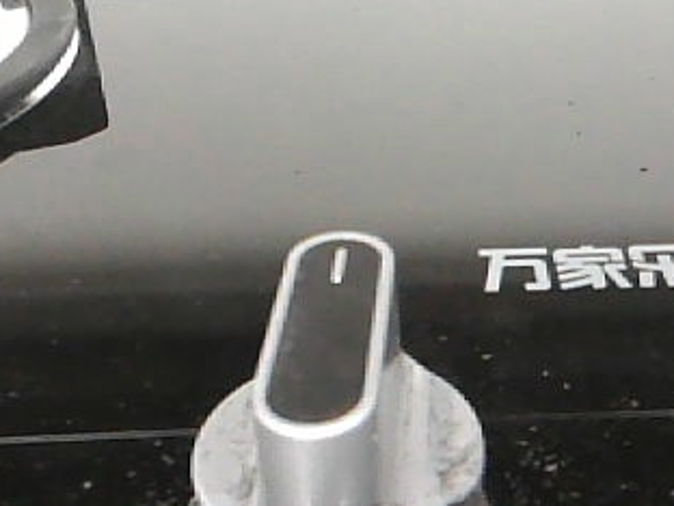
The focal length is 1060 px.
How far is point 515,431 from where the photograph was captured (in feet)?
0.609

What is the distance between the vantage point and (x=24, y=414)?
7.84 inches

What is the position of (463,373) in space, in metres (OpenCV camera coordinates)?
(0.024, 0.023, 0.200)

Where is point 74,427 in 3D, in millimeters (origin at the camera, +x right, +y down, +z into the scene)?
(-46, 31, 195)

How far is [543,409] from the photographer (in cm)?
19.0

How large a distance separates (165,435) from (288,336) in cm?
5.7

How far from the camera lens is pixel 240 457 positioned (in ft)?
0.504

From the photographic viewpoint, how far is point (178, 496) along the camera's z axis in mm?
178

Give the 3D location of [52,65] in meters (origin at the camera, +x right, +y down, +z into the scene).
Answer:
(-0.081, -0.053, 0.317)

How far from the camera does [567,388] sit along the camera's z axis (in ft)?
0.640

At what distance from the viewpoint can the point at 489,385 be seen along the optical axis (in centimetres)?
19.7

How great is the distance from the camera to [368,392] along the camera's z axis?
132mm

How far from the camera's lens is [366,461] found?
132mm
